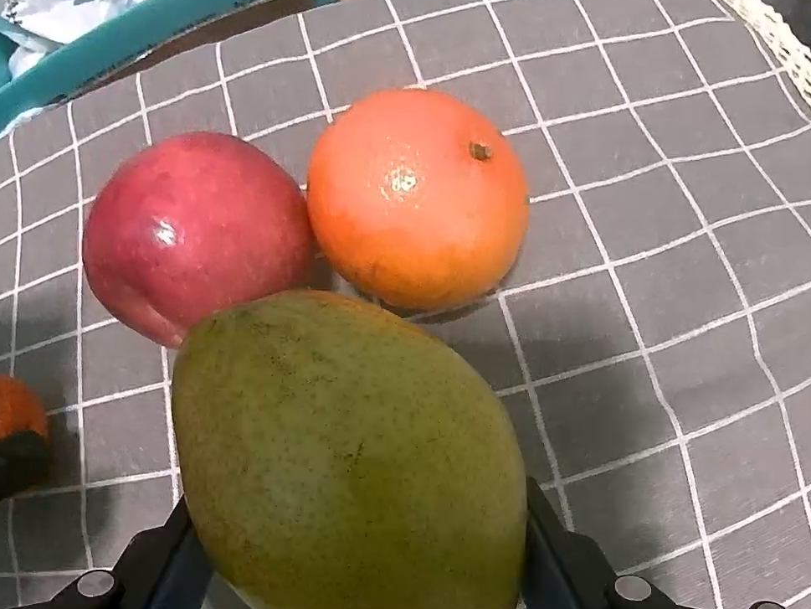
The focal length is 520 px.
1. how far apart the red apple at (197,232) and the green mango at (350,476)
Close to 8 centimeters.
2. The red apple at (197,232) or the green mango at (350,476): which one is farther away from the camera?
The red apple is farther.
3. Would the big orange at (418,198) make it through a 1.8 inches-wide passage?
no
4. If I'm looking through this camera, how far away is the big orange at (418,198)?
About 12 centimeters.
